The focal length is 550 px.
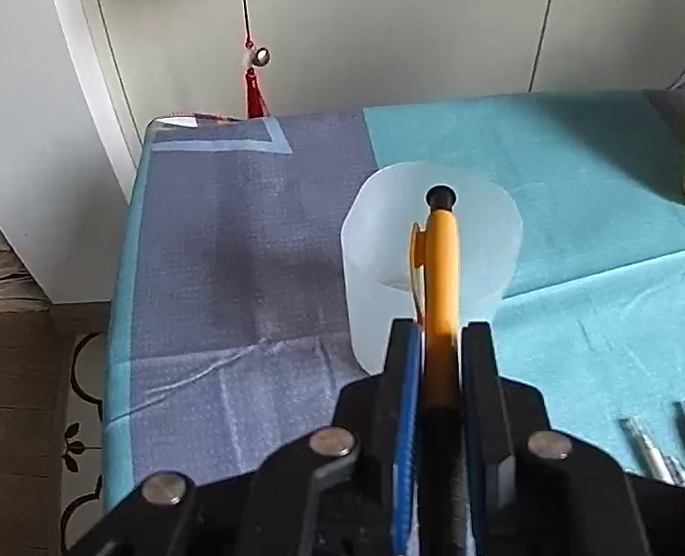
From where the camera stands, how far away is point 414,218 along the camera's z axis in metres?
0.233

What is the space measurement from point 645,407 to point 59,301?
888 millimetres

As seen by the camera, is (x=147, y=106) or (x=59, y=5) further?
(x=147, y=106)

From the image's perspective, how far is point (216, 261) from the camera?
32.9 cm

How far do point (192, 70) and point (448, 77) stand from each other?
313mm

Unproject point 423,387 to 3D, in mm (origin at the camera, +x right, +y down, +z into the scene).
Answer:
(16, 22, 108)

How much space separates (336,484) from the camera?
0.075m

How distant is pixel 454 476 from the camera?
4.00 inches

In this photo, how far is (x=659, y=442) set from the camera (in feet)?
0.800

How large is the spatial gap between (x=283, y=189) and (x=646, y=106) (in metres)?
0.314

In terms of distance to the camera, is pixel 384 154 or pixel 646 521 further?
pixel 384 154

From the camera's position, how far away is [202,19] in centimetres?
53.8

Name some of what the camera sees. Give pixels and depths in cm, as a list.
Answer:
- orange pen (442,295): 12.1 cm

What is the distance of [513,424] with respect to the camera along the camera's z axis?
8.2 centimetres

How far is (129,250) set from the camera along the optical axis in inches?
13.21

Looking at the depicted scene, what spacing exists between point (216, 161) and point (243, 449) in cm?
20.8

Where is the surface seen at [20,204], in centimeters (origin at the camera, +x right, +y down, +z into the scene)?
(-45.1, -8.2, 65.5)

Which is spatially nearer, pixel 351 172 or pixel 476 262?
pixel 476 262
